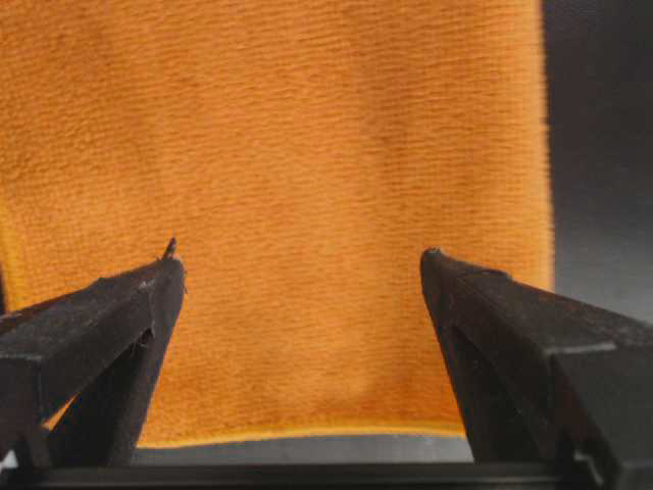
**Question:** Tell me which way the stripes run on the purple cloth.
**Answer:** The cloth is orange, not purple, and it has a ribbed texture rather than stripes.

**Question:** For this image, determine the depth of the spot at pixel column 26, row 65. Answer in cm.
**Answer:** 18.6 cm

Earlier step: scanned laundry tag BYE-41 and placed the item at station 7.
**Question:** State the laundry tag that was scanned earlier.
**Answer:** BYE-41

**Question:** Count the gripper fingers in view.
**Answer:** Two

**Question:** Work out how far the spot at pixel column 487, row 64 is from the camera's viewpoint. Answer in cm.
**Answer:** 17.9 cm

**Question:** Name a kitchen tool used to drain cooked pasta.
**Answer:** A colander

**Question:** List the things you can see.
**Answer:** There is an orange cloth on a dark surface, with two black gripper fingers in front of it.

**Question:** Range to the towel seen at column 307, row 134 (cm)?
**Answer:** 18.6 cm

